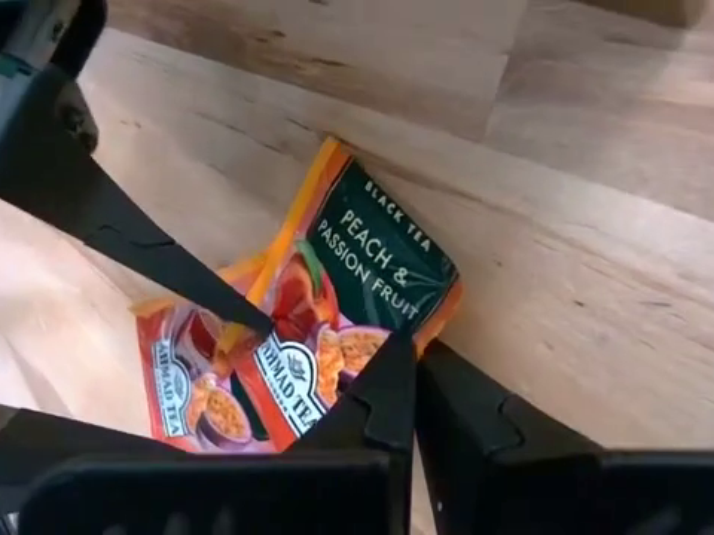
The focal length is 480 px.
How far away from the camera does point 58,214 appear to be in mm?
118

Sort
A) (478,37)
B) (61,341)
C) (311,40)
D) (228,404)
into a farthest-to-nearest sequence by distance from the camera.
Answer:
1. (61,341)
2. (228,404)
3. (311,40)
4. (478,37)

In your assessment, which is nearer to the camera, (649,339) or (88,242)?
(649,339)

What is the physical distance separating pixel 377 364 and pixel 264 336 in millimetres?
57

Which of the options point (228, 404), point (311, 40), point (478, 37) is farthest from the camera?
point (228, 404)

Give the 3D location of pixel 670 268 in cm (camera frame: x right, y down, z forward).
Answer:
(5.1, 0.0, 7.6)

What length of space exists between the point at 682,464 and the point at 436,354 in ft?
0.188

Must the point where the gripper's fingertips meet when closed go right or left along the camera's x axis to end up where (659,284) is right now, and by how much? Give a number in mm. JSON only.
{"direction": "right", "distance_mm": 36}

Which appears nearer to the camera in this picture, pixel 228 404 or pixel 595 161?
pixel 595 161

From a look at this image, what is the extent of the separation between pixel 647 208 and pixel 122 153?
169 mm

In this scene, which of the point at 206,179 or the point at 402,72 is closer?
the point at 402,72

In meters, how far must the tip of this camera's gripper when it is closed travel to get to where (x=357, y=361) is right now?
0.016

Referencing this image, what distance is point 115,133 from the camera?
7.06 inches

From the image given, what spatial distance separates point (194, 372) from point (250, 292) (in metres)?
0.038

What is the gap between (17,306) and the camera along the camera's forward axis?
246 mm

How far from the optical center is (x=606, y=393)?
0.083m

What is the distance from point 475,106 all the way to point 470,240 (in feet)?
0.088

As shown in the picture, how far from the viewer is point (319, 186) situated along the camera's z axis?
0.121 m

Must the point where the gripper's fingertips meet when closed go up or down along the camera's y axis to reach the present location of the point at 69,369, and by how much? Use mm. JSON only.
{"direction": "down", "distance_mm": 26}

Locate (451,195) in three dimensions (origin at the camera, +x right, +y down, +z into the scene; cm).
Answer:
(2.0, -1.5, 10.0)

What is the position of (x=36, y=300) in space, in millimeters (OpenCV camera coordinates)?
(-152, 16, 232)

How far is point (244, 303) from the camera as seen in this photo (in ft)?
0.436

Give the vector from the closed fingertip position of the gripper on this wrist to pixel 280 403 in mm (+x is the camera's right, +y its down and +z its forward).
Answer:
(-35, 18, 21)

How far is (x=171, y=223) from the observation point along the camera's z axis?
0.528ft

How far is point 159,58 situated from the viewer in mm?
160

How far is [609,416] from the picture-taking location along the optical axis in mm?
84
